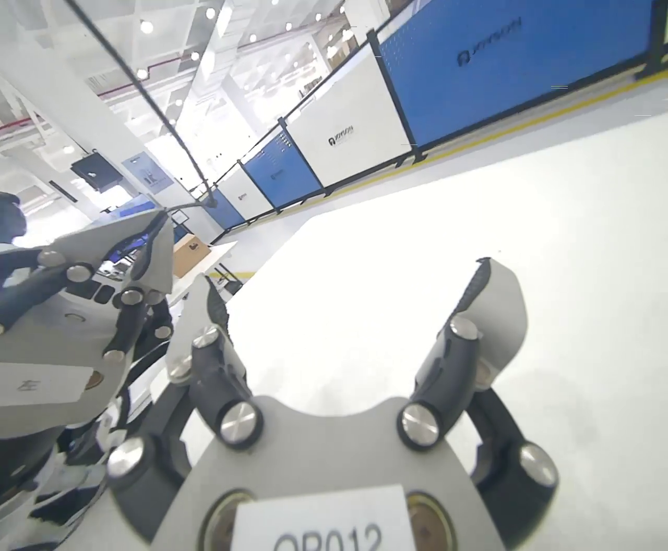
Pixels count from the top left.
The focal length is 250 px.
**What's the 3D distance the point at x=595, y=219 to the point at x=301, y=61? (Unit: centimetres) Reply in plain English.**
approx 830cm

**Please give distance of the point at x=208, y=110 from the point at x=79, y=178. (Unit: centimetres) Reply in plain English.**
Roughly 328cm.

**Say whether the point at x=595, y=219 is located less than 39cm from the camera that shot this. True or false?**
true

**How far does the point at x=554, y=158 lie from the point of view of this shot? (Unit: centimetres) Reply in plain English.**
Roughly 31cm from the viewpoint.

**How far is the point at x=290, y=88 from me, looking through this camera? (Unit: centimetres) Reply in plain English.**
Its depth is about 645cm.

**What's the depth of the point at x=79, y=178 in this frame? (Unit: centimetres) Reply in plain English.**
The camera is 385cm from the point at x=79, y=178.

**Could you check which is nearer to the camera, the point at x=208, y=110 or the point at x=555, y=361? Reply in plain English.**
The point at x=555, y=361, it seems.

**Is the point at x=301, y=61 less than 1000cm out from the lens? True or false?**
true

